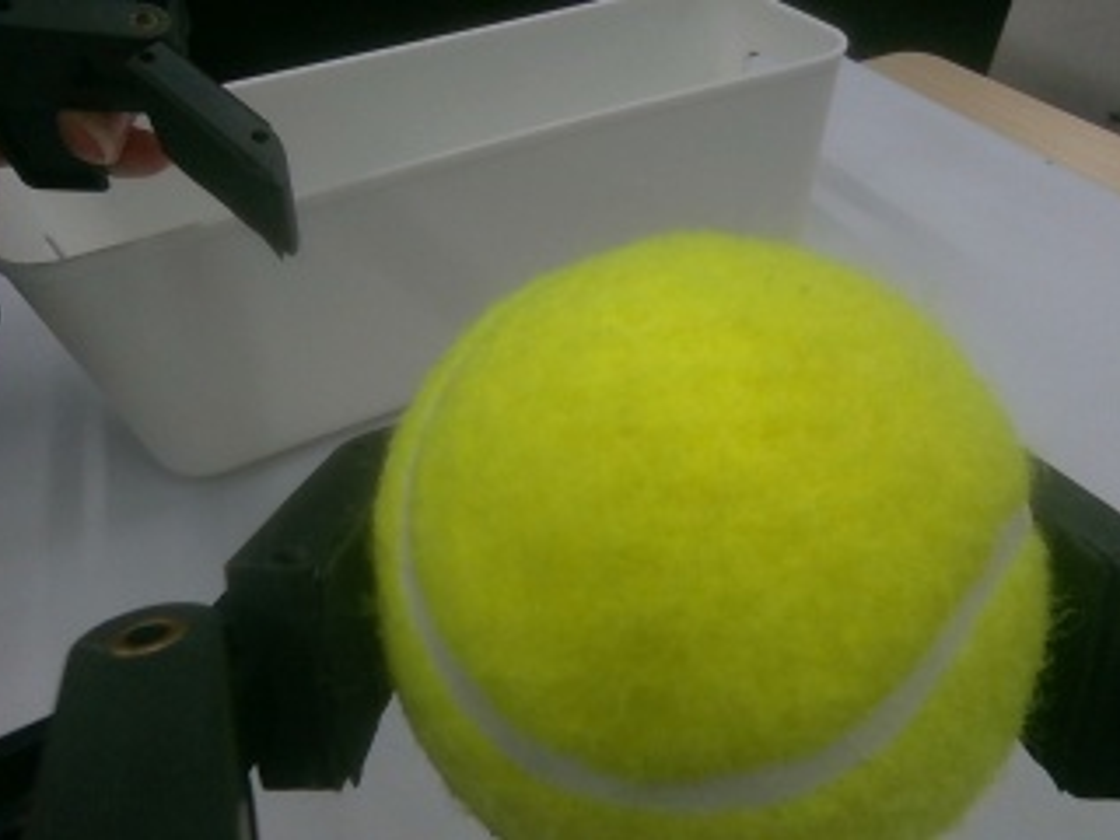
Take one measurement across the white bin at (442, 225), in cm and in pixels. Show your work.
True size ≈ 26.0 cm
Edge pixels: (64, 341), (843, 46)
Apparent size = √((843 − 64)² + (341 − 46)²) = 833 px
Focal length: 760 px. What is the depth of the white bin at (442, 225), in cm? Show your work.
Distance = focal length × true size ÷ apparent size = 760 × 26.0 ÷ 833 = 23.7 cm
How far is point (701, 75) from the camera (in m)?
0.337
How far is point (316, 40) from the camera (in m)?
0.893
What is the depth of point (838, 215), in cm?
36.4
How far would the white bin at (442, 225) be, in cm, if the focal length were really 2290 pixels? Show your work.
Distance = focal length × true size ÷ apparent size = 2290 × 26.0 ÷ 833 = 71.5 cm
